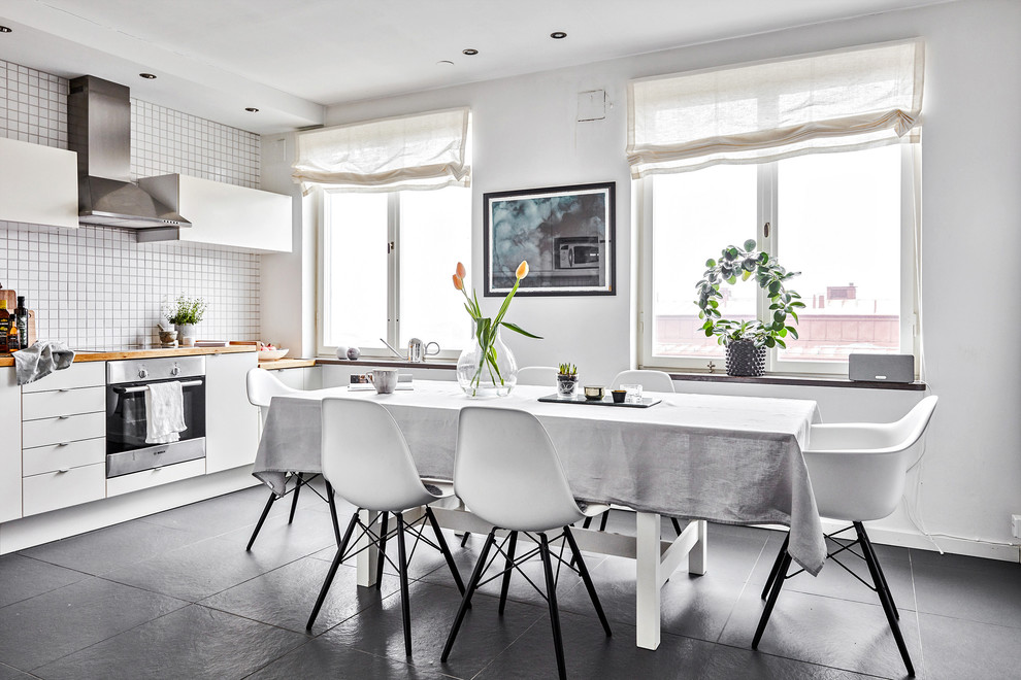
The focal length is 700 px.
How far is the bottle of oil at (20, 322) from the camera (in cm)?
372.5
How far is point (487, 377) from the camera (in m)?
3.172
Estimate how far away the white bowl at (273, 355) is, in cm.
508.6
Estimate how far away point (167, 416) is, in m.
4.105
